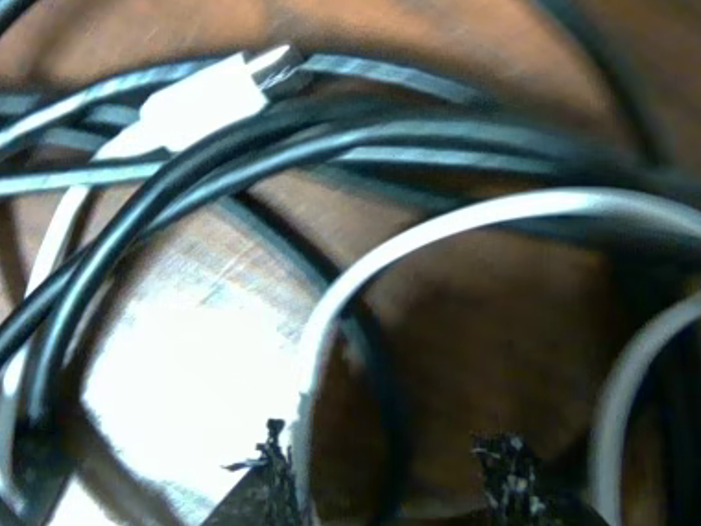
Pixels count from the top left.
(1) How much distance separates the camera from the spot at 74,152, in centimetres?
Solution: 10.3 centimetres
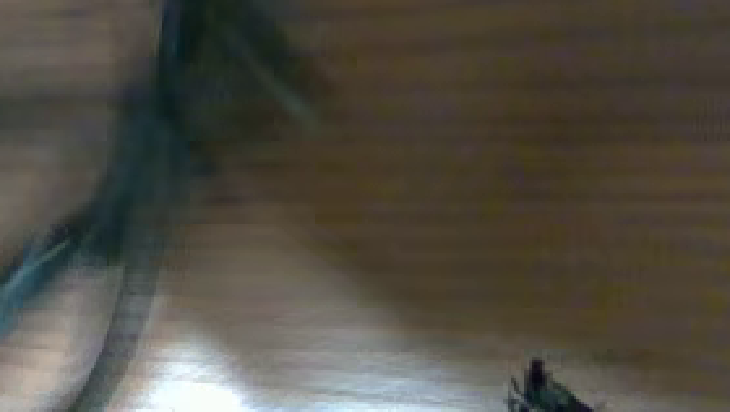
(2) How much distance separates the camera from the spot at 368,134, in centimetres?
Solution: 13.0 centimetres
